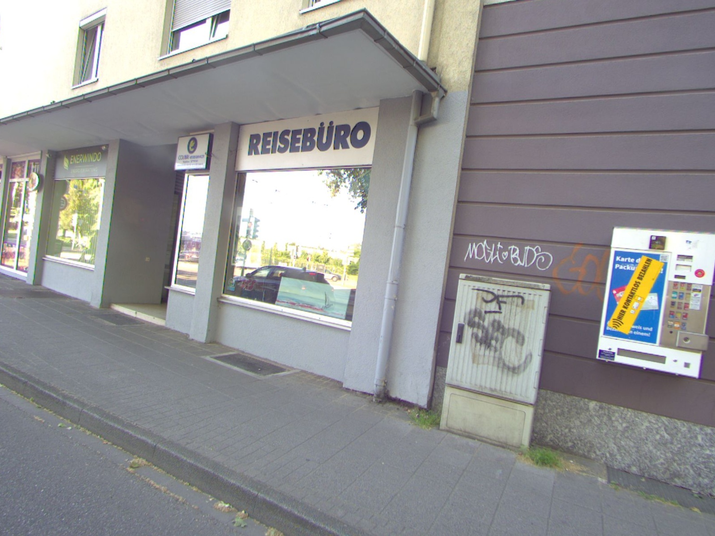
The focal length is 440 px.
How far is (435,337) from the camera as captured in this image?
4.33 m

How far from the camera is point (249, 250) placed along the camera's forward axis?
20.9ft

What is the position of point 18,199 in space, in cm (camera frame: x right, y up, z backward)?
(-971, 188, -1252)

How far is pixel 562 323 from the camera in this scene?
12.8 ft

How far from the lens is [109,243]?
8408 millimetres

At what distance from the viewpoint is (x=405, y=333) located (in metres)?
4.51

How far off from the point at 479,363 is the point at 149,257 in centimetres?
756

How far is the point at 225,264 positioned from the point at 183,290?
112 centimetres

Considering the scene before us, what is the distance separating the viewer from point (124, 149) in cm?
848

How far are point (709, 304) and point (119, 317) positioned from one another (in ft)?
27.3

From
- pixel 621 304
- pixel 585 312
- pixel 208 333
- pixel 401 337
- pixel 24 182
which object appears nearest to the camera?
pixel 621 304

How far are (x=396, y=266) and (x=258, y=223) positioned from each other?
2622mm

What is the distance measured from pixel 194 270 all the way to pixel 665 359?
6086 mm

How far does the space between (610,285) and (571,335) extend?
0.51m

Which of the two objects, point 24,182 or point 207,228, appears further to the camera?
point 24,182

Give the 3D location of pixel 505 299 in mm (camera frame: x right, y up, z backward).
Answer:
(1266, -261, -3787)

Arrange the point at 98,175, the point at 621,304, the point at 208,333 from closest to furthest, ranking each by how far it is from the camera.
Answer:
the point at 621,304 < the point at 208,333 < the point at 98,175

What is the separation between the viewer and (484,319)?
3870 millimetres

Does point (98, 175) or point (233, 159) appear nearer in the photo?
point (233, 159)

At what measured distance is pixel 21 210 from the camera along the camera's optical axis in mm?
11543

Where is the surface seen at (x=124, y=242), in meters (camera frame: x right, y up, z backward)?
(-4.60, 0.48, -8.61)

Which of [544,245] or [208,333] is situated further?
[208,333]

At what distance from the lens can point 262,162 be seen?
6171mm
